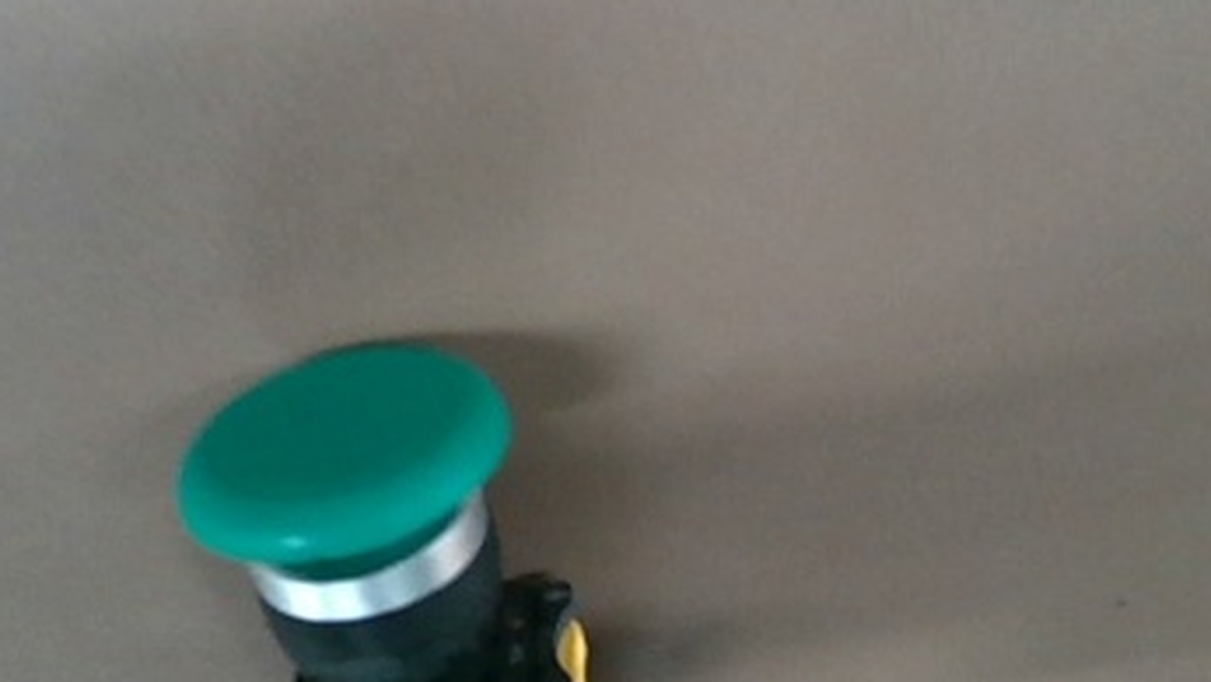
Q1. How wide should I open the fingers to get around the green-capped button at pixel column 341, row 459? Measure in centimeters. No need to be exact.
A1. 4 cm

